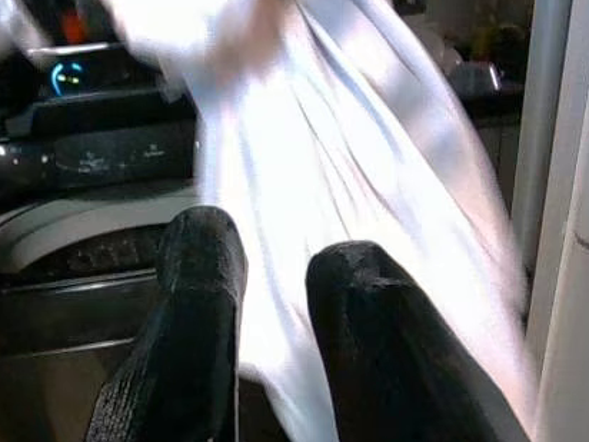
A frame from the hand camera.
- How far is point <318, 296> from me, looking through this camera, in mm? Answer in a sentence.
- The distance from the camera to point <318, 296> is 94 mm.
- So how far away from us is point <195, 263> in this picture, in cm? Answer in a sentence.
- The distance from the camera to point <195, 263> is 8.6 cm.
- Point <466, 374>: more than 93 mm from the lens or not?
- No.
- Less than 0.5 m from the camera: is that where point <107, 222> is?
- No.
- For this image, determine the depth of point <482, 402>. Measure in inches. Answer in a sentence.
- The camera sees point <482, 402> at a depth of 2.5 in.
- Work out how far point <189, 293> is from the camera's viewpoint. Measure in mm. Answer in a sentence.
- The estimated depth of point <189, 293> from the camera is 76 mm.
